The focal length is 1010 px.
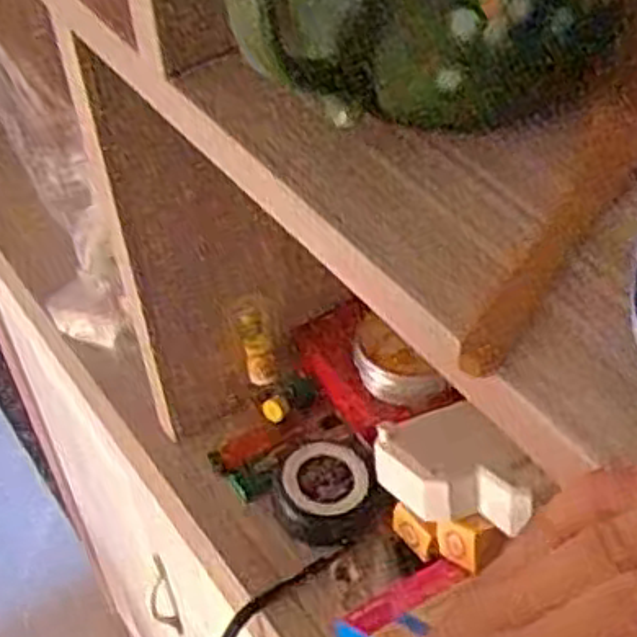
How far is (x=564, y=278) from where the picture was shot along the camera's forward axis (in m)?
0.303

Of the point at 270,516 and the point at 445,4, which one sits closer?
the point at 445,4

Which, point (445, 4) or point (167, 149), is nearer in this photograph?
point (445, 4)

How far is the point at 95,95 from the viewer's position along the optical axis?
0.502 m

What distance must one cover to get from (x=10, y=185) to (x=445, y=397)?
1.674ft

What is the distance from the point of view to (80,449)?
1150mm

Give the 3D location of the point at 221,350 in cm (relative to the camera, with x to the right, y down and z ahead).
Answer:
(-6.2, 2.0, 64.7)

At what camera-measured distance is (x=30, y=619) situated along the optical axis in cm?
180.0

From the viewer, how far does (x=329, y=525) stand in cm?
59.8

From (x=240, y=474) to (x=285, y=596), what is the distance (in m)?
0.088

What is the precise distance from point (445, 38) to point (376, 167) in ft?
0.170

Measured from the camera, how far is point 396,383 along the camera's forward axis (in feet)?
2.036

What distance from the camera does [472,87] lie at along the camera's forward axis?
324 millimetres

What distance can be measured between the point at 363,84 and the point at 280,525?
1.154 ft

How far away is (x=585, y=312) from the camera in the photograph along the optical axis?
0.940 ft

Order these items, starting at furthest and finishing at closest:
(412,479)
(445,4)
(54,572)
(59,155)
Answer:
(54,572)
(59,155)
(412,479)
(445,4)

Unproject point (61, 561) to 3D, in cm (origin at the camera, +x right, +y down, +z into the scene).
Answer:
(-47.4, 44.7, 183.8)

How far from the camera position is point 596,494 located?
238 millimetres

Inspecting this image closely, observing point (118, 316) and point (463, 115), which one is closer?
point (463, 115)

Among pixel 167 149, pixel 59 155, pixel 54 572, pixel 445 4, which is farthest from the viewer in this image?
pixel 54 572

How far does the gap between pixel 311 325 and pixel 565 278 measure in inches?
13.16

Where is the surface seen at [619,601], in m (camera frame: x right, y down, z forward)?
(0.066, 0.062, 0.220)

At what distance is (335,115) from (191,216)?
25.1 centimetres
